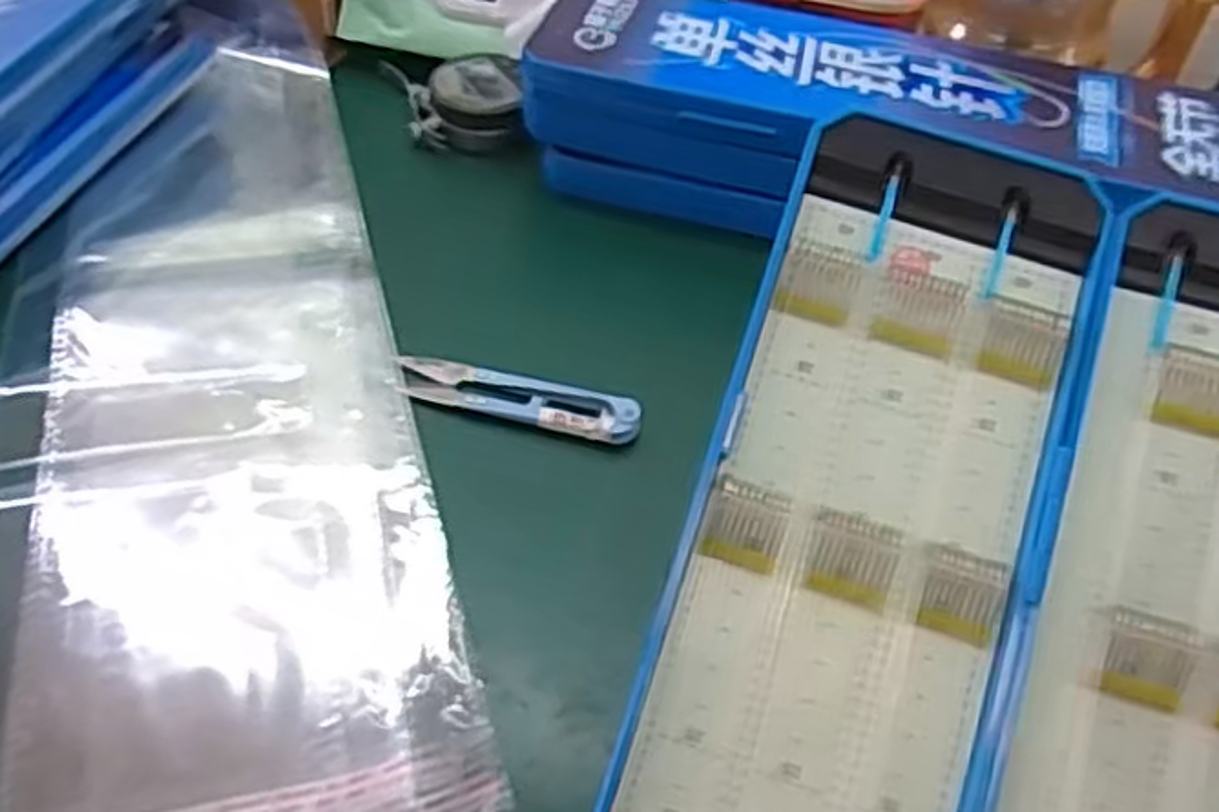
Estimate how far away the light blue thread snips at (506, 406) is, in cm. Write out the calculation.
Opposite edges: (401, 374), (642, 426)
True size ≈ 9.6 cm
Size in the image = √((642 − 401)² + (426 − 374)²) = 247 px
Focal length ≈ 1130 px
Depth = focal length × true size / size in the image = 1130 × 9.6 / 247 = 43.9 cm
